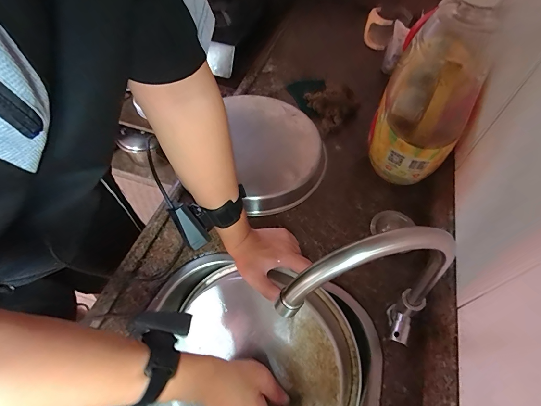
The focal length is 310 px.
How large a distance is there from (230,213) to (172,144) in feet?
0.412

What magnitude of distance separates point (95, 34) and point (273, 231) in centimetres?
33.8

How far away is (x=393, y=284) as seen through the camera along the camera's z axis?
488 mm

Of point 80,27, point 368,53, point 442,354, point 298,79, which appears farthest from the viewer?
point 368,53

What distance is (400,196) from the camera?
58.8 cm

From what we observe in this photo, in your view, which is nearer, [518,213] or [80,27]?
[80,27]

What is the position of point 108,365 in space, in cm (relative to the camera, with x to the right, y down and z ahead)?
(-15.5, 15.8, 31.3)

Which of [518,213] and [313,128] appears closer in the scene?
[518,213]

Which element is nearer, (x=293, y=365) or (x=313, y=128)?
(x=293, y=365)

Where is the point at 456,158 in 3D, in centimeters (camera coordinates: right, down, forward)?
(32.9, -7.8, 52.1)

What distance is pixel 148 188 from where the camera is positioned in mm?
1532

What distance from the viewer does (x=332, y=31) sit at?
0.957 metres

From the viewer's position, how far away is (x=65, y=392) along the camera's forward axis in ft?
0.933

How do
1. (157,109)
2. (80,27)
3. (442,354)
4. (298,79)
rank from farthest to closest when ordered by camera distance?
1. (298,79)
2. (442,354)
3. (157,109)
4. (80,27)

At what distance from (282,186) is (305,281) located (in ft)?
1.033

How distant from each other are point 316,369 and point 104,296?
1.065ft

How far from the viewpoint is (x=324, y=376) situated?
42.2 centimetres

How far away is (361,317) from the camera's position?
0.472 metres

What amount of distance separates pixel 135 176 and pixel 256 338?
120.8 centimetres

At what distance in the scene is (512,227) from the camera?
0.465 m

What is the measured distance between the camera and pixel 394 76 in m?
0.490

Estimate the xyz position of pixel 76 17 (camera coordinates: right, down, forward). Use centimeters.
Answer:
(-15.1, -14.6, 25.5)

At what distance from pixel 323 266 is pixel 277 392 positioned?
0.258m
